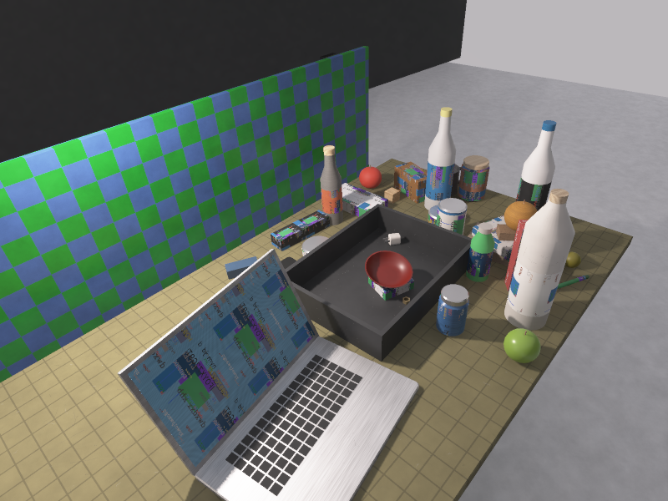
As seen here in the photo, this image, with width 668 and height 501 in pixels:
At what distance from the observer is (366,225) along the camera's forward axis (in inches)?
49.35

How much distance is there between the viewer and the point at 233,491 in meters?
0.72

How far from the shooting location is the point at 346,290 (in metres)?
1.10

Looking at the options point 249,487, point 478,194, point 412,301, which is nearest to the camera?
point 249,487

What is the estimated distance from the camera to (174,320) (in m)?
1.05

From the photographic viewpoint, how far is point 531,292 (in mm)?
914

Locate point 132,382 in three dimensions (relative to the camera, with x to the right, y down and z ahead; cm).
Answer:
(-30.1, 19.6, 67.8)

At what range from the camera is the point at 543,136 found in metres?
1.12

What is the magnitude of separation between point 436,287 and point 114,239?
2.574 feet

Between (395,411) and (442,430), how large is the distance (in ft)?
0.29

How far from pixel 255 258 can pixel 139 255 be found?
1.003 ft

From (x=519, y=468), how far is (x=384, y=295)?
96.0 cm

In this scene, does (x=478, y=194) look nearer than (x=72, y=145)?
No

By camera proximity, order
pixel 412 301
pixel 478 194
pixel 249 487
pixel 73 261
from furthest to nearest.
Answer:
pixel 478 194
pixel 73 261
pixel 412 301
pixel 249 487

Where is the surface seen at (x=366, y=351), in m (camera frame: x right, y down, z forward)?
(0.067, 0.211, 0.942)

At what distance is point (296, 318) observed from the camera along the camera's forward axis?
36.54 inches

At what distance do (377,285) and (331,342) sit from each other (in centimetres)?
19.6

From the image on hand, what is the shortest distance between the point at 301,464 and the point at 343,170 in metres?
1.15

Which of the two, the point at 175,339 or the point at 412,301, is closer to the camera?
the point at 175,339

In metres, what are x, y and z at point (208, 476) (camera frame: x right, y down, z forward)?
(-0.204, 0.367, 0.737)

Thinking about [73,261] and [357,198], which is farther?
[357,198]

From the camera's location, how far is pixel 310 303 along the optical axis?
1.00 metres

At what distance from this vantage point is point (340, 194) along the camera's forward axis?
1288 mm
